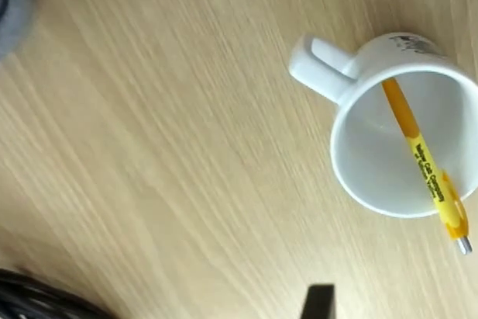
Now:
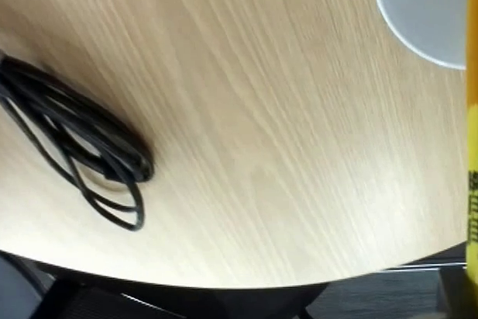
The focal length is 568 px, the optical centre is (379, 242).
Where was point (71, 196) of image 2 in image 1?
out of view
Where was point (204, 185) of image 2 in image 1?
out of view
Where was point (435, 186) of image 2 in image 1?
[404, 313]
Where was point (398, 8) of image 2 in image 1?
[364, 175]
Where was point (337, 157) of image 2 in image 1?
hidden
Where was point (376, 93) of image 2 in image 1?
[340, 242]
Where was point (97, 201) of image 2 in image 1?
out of view
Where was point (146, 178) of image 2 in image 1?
out of view
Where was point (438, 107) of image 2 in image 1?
[397, 244]
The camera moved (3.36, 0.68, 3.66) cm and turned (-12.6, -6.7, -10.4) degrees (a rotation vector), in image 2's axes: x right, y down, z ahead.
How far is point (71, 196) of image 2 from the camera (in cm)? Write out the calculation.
Match in image 1: out of view, so can't triangulate
Estimated depth ≈ 54.0 cm
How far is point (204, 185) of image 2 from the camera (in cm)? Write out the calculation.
Match in image 1: out of view, so can't triangulate
Estimated depth ≈ 50.6 cm
